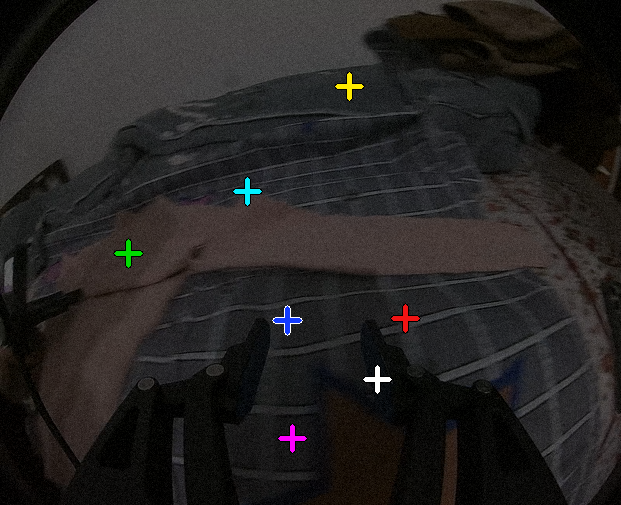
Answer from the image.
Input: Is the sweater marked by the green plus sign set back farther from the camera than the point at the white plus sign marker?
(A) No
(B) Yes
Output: (B) Yes
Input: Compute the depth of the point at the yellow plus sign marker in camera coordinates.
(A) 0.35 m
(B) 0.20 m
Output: (A) 0.35 m
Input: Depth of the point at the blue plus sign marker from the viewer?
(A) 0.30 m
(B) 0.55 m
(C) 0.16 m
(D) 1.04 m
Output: (C) 0.16 m
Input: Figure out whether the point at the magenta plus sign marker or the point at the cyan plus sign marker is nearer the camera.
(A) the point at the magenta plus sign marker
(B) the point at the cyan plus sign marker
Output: (A) the point at the magenta plus sign marker
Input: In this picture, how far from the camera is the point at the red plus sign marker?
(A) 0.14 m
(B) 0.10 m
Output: (A) 0.14 m
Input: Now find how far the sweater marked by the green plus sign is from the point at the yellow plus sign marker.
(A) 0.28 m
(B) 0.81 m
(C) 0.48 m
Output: (C) 0.48 m
